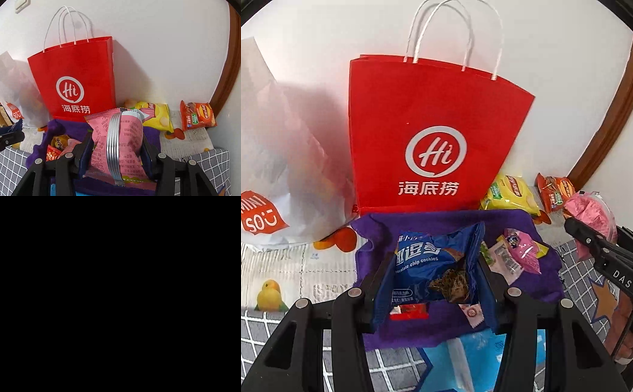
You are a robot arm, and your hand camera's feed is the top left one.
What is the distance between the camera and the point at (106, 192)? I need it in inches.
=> Its depth is about 6.8 inches.
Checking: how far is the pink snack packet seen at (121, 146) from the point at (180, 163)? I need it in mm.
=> Roughly 50 millimeters in a straight line.
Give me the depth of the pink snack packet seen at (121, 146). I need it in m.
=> I'd say 0.070 meters.
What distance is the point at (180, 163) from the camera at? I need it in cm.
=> I'd say 6.2 centimeters.
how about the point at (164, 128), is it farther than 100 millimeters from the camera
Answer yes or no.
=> Yes.
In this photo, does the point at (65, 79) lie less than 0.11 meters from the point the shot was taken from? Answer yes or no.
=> No.
